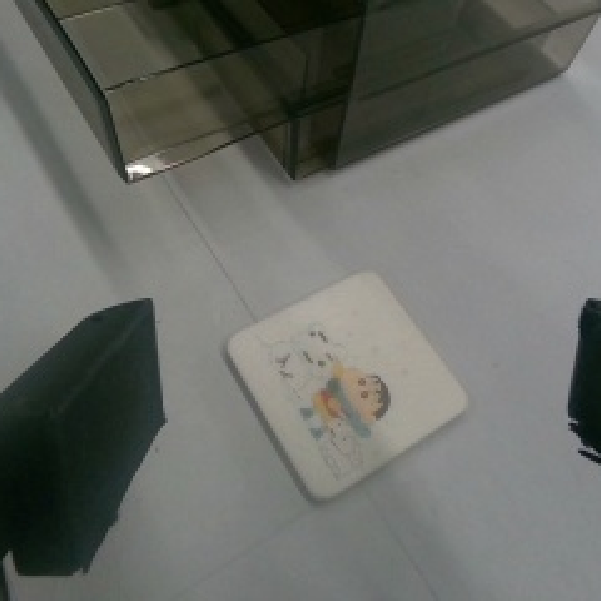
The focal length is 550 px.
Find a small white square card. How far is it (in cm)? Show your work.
Location: (356, 391)
Opposite edges: (303, 300), (394, 456)
Apparent size = sqrt((394 - 303)**2 + (456 - 300)**2) = 181 px
Actual size ~ 5.7 cm
Distance = focal length * actual size / apparent size = 550 * 5.7 / 181 = 17.3 cm
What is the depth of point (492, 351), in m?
0.182
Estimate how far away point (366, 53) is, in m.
0.166
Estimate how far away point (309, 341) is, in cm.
17.4
